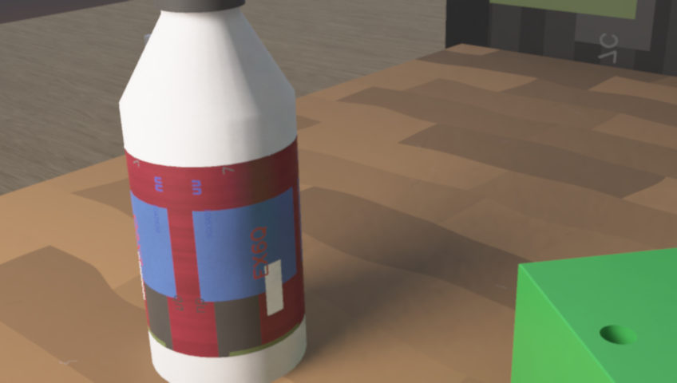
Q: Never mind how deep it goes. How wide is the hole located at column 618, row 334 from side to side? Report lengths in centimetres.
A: Around 1 centimeter
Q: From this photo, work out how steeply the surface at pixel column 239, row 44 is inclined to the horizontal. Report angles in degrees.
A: Around 59°
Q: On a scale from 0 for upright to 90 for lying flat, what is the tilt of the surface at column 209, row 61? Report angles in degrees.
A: Around 30°
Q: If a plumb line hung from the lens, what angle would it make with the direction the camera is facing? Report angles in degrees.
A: Around 67°
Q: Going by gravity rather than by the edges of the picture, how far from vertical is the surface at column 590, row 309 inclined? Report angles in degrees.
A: Around 90°
